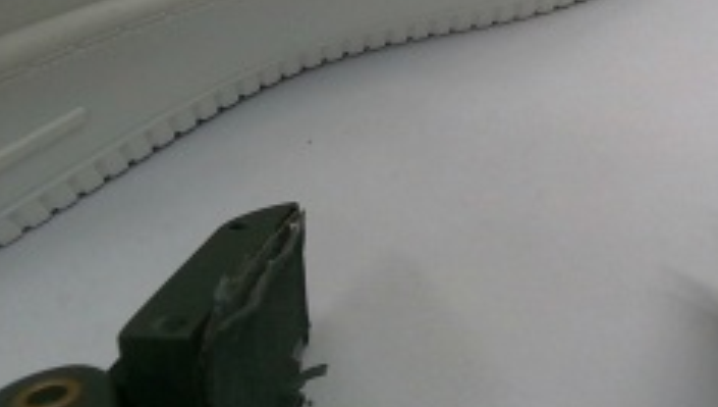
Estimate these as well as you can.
Q1. Verify: pixel [294, 56] has smaller depth from the camera than the sneaker sole at [129, 26].
A1. no

Q2. Quick one: depth of pixel [637, 123]?
A2. approximately 128 millimetres

Q3. From pixel [637, 123], how far is the sneaker sole at [129, 26]?
A3. approximately 95 millimetres

Q4. Please report the distance between the lens and pixel [465, 117].
A4. approximately 136 millimetres

Q5. Guess how far pixel [481, 209] is from the lens.
A5. approximately 121 millimetres

Q6. camera to pixel [597, 163] distance pls
A6. approximately 124 millimetres

Q7. Determine the distance from pixel [465, 117] to pixel [609, 283].
A7. approximately 47 millimetres

Q8. Report the depth value at pixel [609, 283].
A8. approximately 107 millimetres

